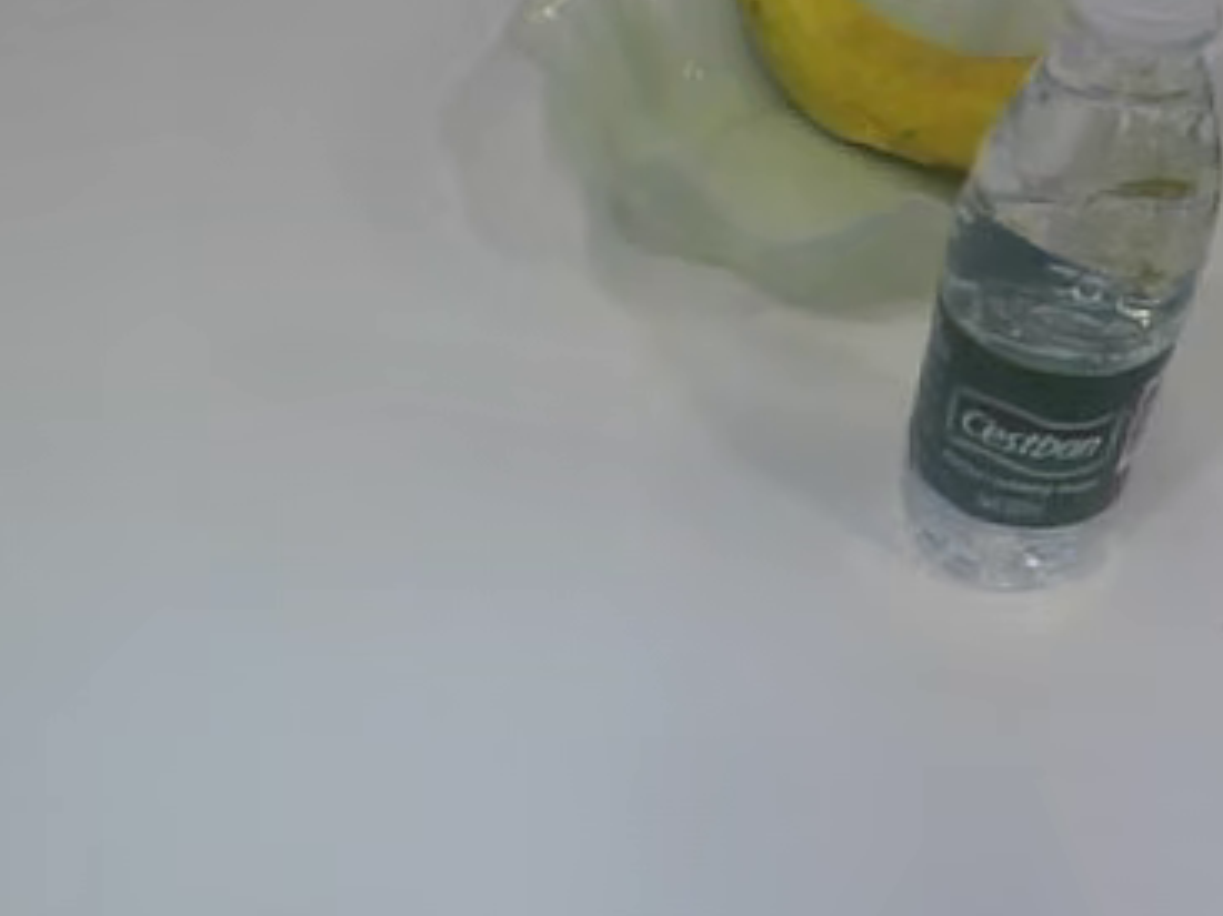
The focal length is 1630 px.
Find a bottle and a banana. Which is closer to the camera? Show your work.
Bottle: at (1088, 201), depth ≈ 37.1 cm
Banana: at (888, 91), depth ≈ 55.9 cm
Depths: 37.1 < 55.9
Closer: bottle
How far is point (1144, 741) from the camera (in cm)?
43.3
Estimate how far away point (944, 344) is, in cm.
41.8
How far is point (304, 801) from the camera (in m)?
0.422
